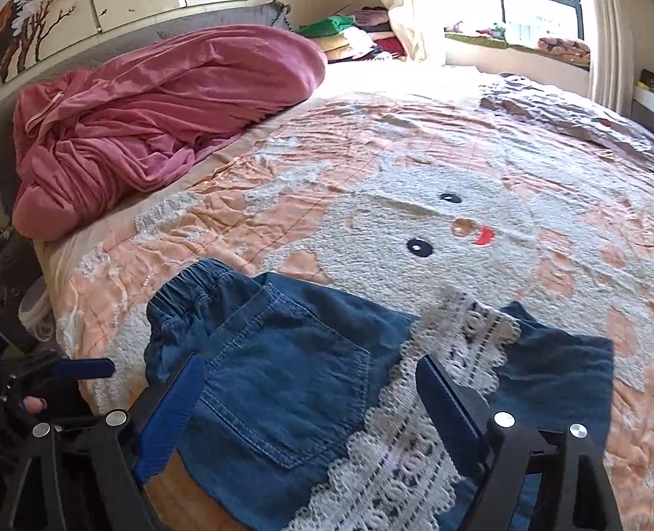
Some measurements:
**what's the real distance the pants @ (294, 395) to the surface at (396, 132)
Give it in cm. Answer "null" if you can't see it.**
54.1cm or so.

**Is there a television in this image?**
No.

